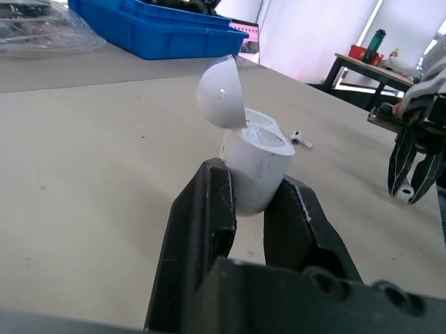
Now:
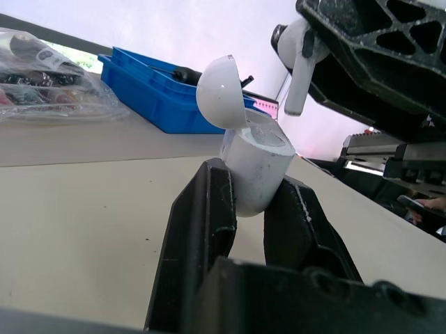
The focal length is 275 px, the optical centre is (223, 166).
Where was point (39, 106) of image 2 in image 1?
[16, 38]
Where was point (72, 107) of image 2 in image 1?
[49, 38]
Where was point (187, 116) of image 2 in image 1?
[164, 39]
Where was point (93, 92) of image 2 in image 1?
[65, 22]
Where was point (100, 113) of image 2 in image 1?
[77, 43]
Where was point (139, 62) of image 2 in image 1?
out of view
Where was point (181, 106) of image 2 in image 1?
[155, 28]
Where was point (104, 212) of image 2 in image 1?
[100, 120]
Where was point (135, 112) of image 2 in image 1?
[111, 43]
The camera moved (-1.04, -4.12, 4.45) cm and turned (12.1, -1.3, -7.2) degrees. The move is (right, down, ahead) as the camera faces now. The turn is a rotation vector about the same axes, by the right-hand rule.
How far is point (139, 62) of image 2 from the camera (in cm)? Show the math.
In image 1: out of view, so can't triangulate
Depth ≈ 43.9 cm
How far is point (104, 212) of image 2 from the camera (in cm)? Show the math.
In image 1: (100, 120)
Lens distortion: small
Without the rotation = (100, 120) rotated by (-12.1, 1.3, 7.2) degrees = (112, 164)
Shift in y = 164 - 212 = -48 px
Pixels from centre = 164 - 166 = -2 px
Depth = (focal length × move down - pixels from centre × move ahead) / shift = (275 × (-4.12) - (-2) × 4.45) / (-48) = (-1133 - (-8.9)) / (-48) = -1124.1 / (-48) = 23.4 cm
